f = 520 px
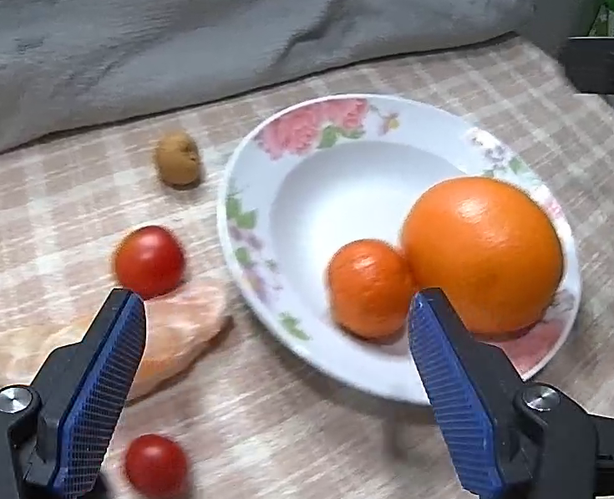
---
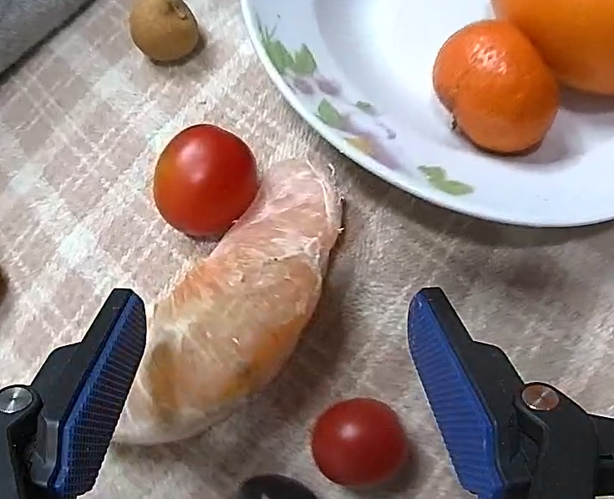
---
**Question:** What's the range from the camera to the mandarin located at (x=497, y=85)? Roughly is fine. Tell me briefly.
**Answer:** 128 millimetres, roughly.

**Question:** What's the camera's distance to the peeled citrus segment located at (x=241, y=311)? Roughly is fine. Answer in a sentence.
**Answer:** Its depth is about 128 millimetres.

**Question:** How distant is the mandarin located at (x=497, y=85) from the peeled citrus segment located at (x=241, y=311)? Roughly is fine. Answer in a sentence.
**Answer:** It's about 90 millimetres.

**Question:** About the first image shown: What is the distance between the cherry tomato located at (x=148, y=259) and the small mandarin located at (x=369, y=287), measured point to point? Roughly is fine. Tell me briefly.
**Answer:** Estimated: 90 millimetres.

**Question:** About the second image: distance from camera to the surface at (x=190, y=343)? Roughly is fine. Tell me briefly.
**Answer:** Roughly 126 millimetres.

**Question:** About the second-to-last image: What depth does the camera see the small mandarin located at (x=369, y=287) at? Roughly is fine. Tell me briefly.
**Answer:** Roughly 197 millimetres.

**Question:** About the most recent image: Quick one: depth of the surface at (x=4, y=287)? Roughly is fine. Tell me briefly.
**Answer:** Estimated at 158 millimetres.

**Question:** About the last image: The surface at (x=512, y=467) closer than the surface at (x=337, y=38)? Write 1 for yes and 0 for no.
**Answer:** 1

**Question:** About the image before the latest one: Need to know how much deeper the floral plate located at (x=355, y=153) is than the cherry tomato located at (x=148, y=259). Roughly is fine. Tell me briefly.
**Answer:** Close to 72 millimetres.

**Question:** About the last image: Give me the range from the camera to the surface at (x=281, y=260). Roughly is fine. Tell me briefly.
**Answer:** Somewhere near 135 millimetres.

